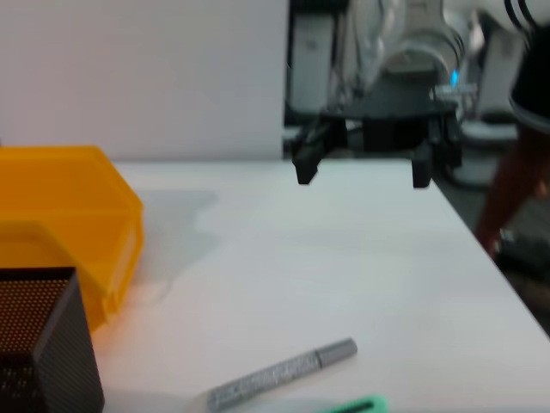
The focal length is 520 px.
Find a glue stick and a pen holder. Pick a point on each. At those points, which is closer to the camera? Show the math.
Glue stick: at (284, 372), depth ≈ 35.9 cm
Pen holder: at (43, 345), depth ≈ 25.3 cm
Depths: 25.3 < 35.9
Answer: pen holder
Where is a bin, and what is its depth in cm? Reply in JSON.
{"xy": [70, 216], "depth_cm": 46.3}
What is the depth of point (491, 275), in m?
0.481
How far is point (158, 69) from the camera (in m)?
0.687
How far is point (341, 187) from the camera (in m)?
0.659
